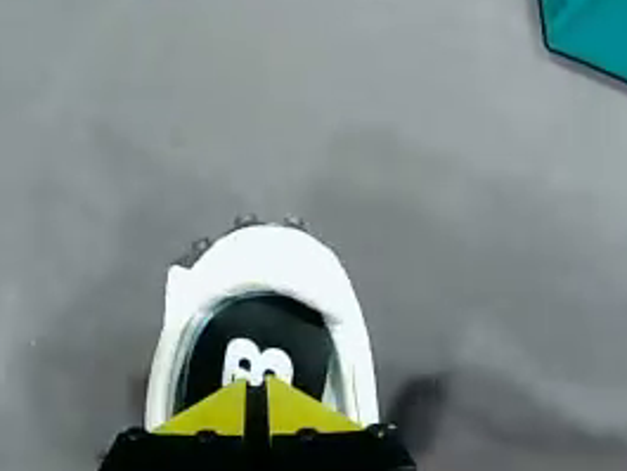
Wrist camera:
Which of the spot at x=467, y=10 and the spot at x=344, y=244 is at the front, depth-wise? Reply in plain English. Between the spot at x=467, y=10 and the spot at x=344, y=244, the lens is nearest to the spot at x=344, y=244.
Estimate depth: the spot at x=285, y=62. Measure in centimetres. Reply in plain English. The z-distance from the camera to the spot at x=285, y=62 is 30.3 cm.
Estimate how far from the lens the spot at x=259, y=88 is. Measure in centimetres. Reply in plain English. The distance between the lens and the spot at x=259, y=88 is 29.7 cm.
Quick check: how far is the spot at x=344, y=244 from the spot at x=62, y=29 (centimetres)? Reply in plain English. Straight-line distance, the spot at x=344, y=244 to the spot at x=62, y=29: 23.1 cm.
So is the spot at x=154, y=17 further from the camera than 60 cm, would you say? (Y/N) N
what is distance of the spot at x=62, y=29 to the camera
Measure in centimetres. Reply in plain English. The spot at x=62, y=29 sits 28.3 cm from the camera.
